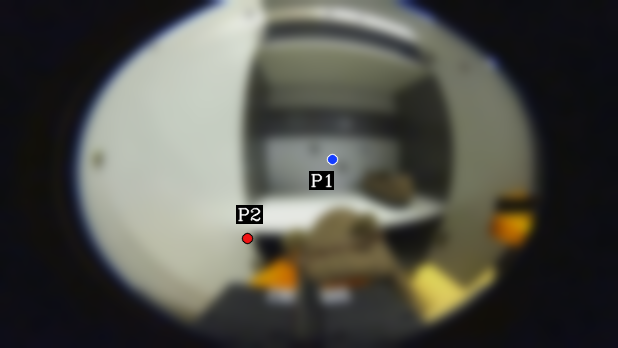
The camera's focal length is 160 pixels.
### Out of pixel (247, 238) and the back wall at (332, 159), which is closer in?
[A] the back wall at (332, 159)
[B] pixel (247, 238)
B

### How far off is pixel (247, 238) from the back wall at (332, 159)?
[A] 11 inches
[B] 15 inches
B

